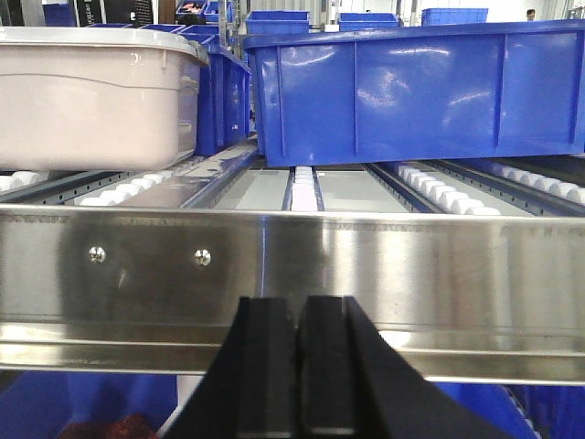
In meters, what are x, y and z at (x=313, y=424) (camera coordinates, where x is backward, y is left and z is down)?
(-0.072, -0.003, 0.035)

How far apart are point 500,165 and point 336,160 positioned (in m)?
0.232

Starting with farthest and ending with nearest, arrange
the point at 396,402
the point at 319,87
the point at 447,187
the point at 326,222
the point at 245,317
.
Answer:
the point at 319,87 > the point at 447,187 > the point at 326,222 > the point at 245,317 > the point at 396,402

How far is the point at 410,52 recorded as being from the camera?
589mm

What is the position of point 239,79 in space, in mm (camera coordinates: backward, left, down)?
(-862, 99, -233)

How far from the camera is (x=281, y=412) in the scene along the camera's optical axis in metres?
0.070

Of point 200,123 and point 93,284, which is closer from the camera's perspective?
point 93,284

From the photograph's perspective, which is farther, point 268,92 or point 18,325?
point 268,92

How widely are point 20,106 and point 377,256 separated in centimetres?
44.4

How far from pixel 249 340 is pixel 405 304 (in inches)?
6.62

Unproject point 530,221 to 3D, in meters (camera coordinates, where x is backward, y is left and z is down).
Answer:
(-0.236, -0.122, 0.010)

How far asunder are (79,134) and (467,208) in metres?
0.409

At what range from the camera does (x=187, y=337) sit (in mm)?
248

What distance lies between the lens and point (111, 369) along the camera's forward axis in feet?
0.829

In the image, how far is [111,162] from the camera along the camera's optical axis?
0.519 metres

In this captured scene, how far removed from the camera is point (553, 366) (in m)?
0.245

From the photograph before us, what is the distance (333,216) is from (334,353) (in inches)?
5.79

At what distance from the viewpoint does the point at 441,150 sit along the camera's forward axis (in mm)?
627

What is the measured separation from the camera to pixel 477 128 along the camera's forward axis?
61.5cm

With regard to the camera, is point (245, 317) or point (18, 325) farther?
point (18, 325)

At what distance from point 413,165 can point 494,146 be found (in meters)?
0.108

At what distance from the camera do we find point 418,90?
60.5cm

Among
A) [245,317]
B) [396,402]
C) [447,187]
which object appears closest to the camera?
[396,402]
